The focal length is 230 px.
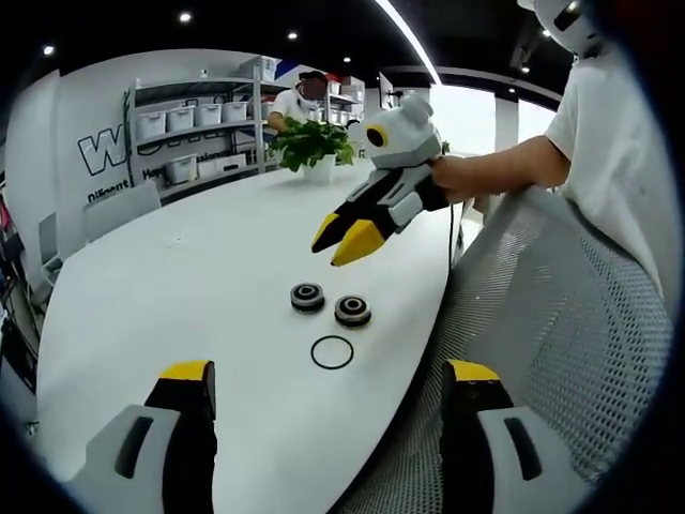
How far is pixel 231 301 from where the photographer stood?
0.292 metres

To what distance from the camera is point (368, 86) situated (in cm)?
444.3

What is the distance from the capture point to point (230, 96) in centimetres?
210.4

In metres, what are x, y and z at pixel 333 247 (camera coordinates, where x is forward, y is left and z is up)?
(0.422, 0.007, 0.024)

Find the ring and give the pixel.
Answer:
(331, 351)

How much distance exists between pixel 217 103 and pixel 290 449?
3257mm

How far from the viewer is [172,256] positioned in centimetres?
40.7

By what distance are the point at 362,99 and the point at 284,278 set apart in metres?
4.954

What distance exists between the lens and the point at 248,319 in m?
0.263

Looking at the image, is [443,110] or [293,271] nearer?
[293,271]

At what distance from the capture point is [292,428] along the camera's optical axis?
0.490 feet

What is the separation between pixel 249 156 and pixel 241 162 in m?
0.324

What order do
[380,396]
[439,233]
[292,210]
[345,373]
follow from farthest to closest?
[292,210] > [439,233] > [345,373] > [380,396]

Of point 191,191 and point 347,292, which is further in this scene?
point 191,191

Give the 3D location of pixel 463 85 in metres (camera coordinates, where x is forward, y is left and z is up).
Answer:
(3.535, -3.034, 4.210)

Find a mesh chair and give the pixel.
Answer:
(536, 320)

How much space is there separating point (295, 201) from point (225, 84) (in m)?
2.294

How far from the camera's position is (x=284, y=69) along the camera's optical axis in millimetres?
2663

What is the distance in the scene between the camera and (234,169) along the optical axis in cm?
217.0
